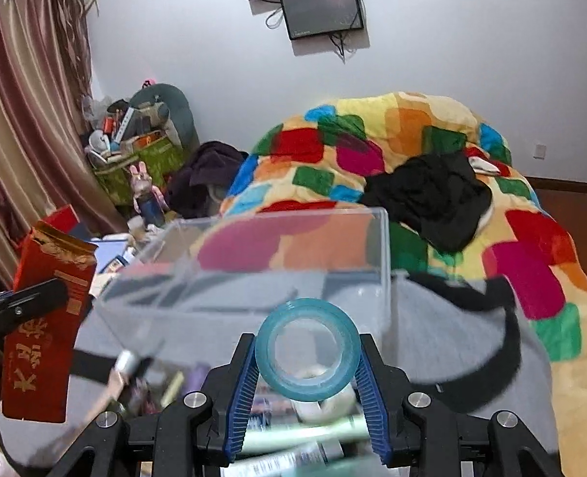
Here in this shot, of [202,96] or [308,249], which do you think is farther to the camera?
[202,96]

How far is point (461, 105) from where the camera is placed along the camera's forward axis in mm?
784

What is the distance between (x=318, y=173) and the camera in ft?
2.506

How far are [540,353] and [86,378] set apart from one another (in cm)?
44.4

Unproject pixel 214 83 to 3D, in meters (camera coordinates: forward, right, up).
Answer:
(1.648, -0.491, 0.971)

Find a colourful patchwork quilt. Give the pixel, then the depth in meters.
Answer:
(407,151), 0.787 meters

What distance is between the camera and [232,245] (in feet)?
1.167

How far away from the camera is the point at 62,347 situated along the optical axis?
0.142 meters

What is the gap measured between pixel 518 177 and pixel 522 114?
3.707ft

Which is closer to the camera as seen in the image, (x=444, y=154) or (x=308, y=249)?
(x=308, y=249)

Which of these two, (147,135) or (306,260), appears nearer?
(306,260)

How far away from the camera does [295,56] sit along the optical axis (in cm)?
146.8

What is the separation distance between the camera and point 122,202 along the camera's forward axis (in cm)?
177.6

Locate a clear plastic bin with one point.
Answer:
(261, 282)

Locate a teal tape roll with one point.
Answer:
(307, 358)

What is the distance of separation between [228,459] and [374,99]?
36.91 inches

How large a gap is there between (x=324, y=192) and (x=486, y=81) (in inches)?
53.23

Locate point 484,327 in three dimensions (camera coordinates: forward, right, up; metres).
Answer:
(0.215, 0.166, -0.074)

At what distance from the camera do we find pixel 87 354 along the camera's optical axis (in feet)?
0.889

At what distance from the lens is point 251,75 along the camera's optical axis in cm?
158.1
